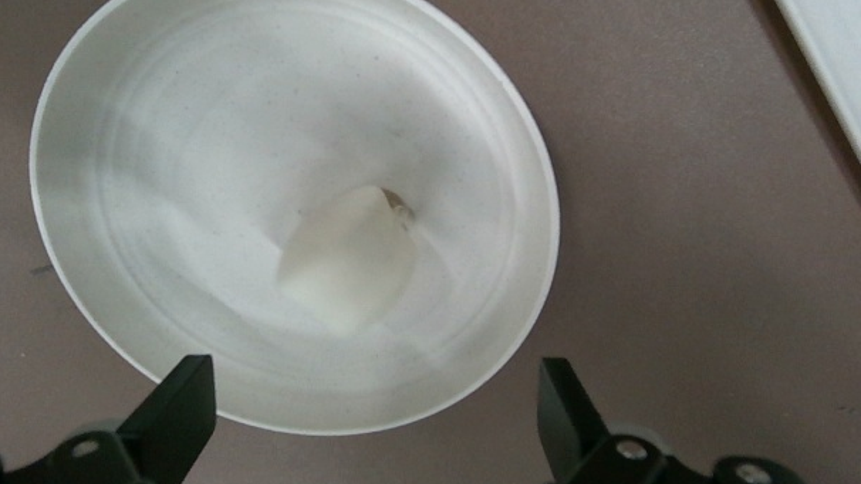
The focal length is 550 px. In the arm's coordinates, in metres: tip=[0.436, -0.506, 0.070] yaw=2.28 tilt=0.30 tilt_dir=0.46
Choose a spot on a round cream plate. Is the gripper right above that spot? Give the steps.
Round cream plate: at (67, 119)
Going straight down, the gripper lands at: (395, 284)
Offset right in the picture ≈ -0.117 m
Offset up in the picture ≈ 0.069 m
Picture right, in the arm's axes = (cos(yaw), sin(yaw)) = (cos(2.28), sin(2.28)) = (-0.651, 0.759)
Picture up, in the arm's axes = (-sin(yaw), cos(yaw)) = (-0.759, -0.651)
Move = offset right * picture right + offset up * picture up = -0.117 * (-0.651, 0.759) + 0.069 * (-0.759, -0.651) = (0.024, -0.134) m
Goal = tip + move = (0.436, -0.506) + (0.024, -0.134) = (0.460, -0.640) m
Length of the move = sqrt(0.024^2 + (-0.134)^2) = 0.136 m
Lined up (within 0.02 m)? 0.136 >= 0.02, so no
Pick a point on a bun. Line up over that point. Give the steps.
Bun: at (351, 259)
Going straight down, the gripper lands at: (395, 284)
Offset right in the picture ≈ -0.016 m
Offset up in the picture ≈ 0.014 m
Picture right, in the arm's axes = (cos(yaw), sin(yaw)) = (cos(2.28), sin(2.28)) = (-0.651, 0.759)
Picture up, in the arm's axes = (-sin(yaw), cos(yaw)) = (-0.759, -0.651)
Move = offset right * picture right + offset up * picture up = -0.016 * (-0.651, 0.759) + 0.014 * (-0.759, -0.651) = (0.000, -0.021) m
Goal = tip + move = (0.436, -0.506) + (0.000, -0.021) = (0.436, -0.527) m
Length of the move = sqrt(0.000^2 + (-0.021)^2) = 0.021 m
Lined up to begin with (within 0.02 m)? 0.021 >= 0.02, so no
